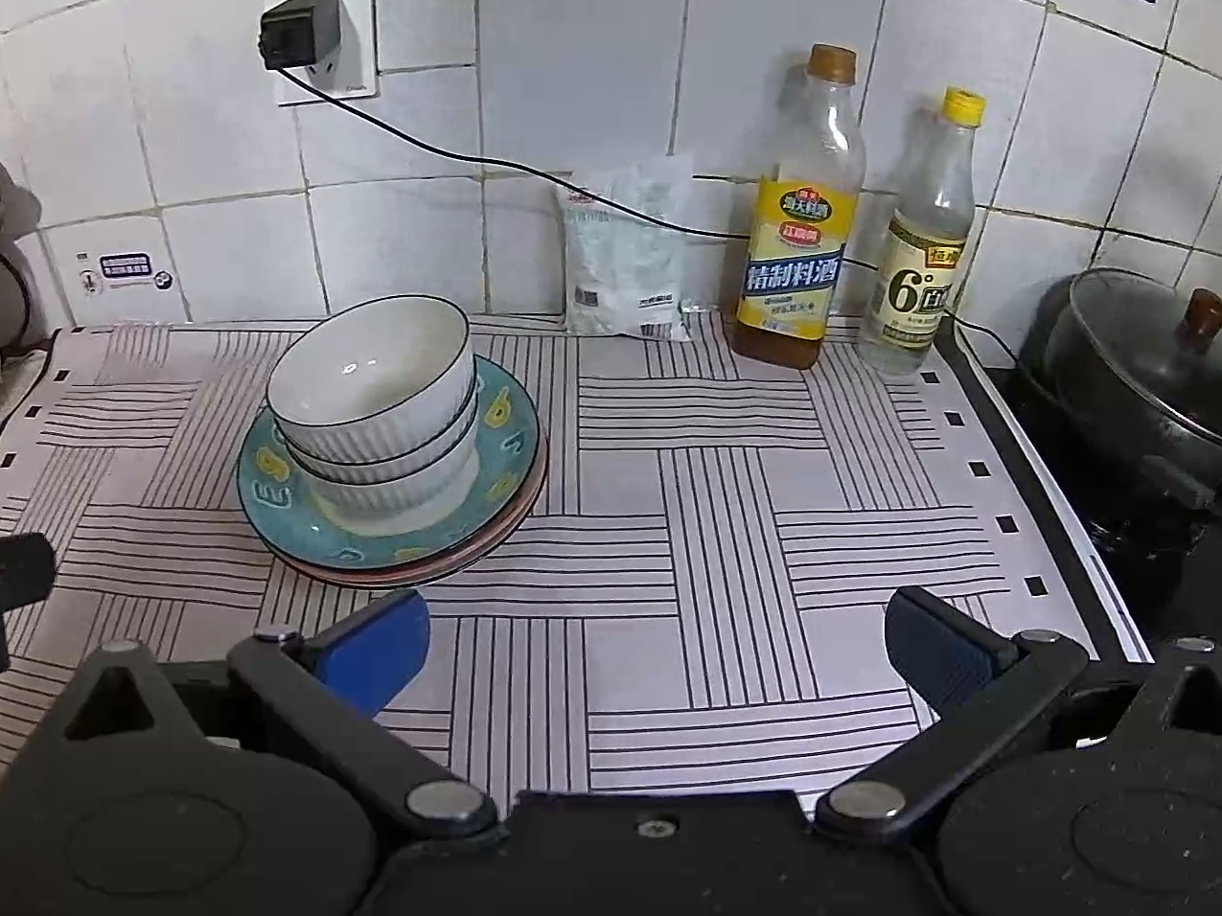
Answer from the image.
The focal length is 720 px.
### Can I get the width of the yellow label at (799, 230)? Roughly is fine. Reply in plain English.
Around 7 centimeters, I'd say.

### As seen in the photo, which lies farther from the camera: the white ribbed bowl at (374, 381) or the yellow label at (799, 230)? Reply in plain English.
The yellow label lies farther out.

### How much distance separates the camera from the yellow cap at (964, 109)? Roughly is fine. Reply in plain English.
The depth is 46 centimeters.

